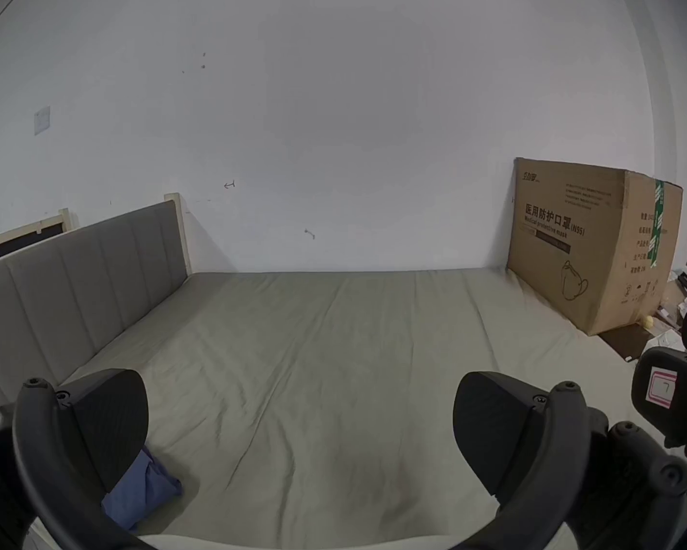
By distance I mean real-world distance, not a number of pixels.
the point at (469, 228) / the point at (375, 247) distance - 42.6 cm.
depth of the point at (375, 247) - 114.3 cm.
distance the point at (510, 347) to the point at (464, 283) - 41.2 cm.
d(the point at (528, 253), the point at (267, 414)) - 111.1 cm.
